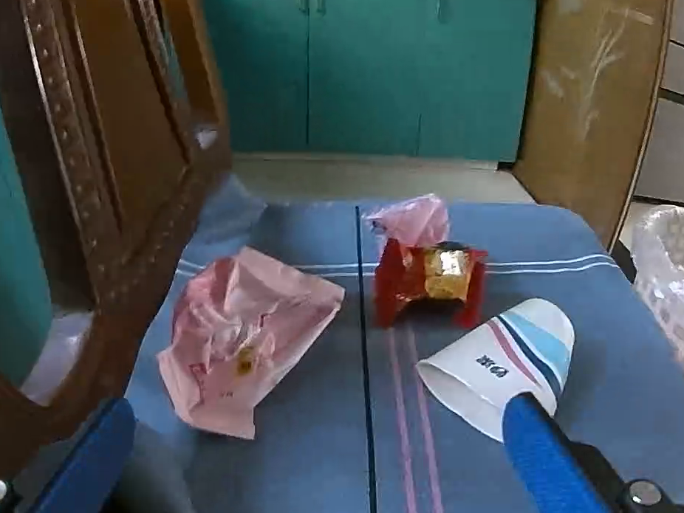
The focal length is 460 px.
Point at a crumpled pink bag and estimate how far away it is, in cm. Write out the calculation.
Pixel: (239, 339)
Edge pixels: (178, 298), (287, 372)
Size in the image = sqrt((287 - 178)^2 + (372 - 298)^2) = 132 px
Actual size ≈ 7.9 cm
Depth = focal length * actual size / size in the image = 460 * 7.9 / 132 = 27.5 cm
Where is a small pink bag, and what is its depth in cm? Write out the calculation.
Pixel: (413, 217)
Edge pixels: (403, 200), (415, 246)
Size in the image = sqrt((415 - 403)^2 + (246 - 200)^2) = 48 px
Actual size ≈ 3.7 cm
Depth = focal length * actual size / size in the image = 460 * 3.7 / 48 = 35.5 cm
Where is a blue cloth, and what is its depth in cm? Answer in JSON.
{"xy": [616, 372], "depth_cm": 27.6}
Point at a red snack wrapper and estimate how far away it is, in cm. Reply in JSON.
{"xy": [428, 280], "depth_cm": 33.5}
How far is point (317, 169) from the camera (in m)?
1.658
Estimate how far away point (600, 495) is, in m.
0.064
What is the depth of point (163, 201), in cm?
29.2
